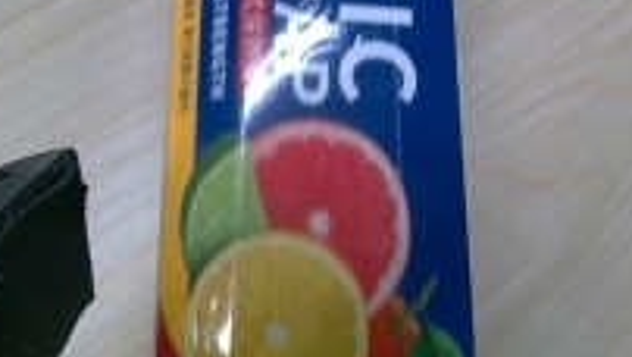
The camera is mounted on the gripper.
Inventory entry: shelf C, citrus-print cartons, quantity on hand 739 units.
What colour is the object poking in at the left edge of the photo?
The object at the left edge is black.

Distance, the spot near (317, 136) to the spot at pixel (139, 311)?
6 cm

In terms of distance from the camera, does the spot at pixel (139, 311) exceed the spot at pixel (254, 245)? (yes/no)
Yes

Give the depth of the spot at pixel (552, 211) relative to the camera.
17 cm

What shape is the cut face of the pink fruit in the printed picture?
Round, like a circle

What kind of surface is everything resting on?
It is a pale surface with a light wood-grain look.

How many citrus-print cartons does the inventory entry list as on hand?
The entry lists 739 units on hand.

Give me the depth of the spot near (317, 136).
12 cm

